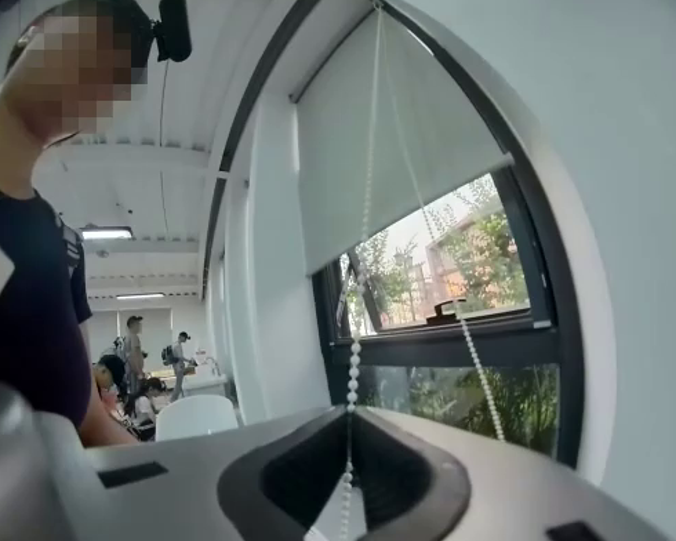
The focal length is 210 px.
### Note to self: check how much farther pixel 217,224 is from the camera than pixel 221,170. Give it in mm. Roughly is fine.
711

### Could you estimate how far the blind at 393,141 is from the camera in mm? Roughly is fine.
550

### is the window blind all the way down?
no, it's only partly lowered.

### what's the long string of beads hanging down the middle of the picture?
a beaded pull chain

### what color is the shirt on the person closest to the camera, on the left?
it's a dark, nearly black shirt.

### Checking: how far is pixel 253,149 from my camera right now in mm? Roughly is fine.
943

